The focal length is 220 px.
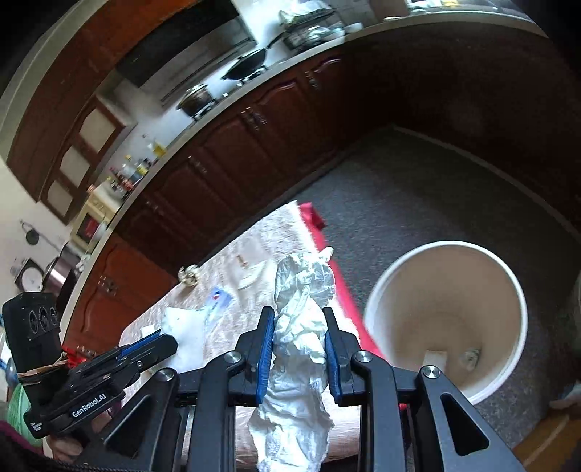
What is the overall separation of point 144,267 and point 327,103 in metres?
1.675

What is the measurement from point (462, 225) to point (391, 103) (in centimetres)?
95.9

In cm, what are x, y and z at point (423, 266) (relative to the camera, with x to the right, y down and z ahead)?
(23.6, 1.7, 35.5)

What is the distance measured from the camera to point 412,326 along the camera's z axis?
47.2 cm

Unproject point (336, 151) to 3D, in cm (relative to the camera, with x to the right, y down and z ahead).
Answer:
(30.7, -72.5, 140.7)

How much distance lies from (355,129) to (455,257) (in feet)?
4.433

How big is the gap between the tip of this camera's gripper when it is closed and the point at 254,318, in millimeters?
237

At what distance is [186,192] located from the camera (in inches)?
49.57

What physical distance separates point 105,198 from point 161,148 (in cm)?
62.6

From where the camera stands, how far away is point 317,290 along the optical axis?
11.8 cm

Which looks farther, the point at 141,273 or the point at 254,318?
the point at 141,273

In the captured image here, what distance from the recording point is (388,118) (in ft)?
4.191

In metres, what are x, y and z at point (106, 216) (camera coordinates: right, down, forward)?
(-1.494, -0.329, 1.326)

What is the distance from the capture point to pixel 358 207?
113.2cm

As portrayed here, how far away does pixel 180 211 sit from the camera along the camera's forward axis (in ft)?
4.328

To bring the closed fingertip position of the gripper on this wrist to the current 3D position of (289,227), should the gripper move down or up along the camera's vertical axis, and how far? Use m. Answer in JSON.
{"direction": "up", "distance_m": 0.094}

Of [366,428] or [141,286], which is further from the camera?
[141,286]

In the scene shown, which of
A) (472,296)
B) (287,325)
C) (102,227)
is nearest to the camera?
(287,325)

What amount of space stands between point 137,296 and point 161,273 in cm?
34.7

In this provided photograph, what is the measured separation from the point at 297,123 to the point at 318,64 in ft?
1.416

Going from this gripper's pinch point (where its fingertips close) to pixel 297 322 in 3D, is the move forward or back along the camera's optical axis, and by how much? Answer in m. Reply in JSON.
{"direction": "back", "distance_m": 0.030}

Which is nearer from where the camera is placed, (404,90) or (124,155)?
(404,90)

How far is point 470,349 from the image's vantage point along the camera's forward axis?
13.86 inches

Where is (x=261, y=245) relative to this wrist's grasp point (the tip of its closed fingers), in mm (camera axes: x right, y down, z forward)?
(-64, -60, 328)

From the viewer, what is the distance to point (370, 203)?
110.7cm

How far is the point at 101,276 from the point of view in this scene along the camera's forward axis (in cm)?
96.4

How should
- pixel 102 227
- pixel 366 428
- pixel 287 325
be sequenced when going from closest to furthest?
pixel 366 428, pixel 287 325, pixel 102 227
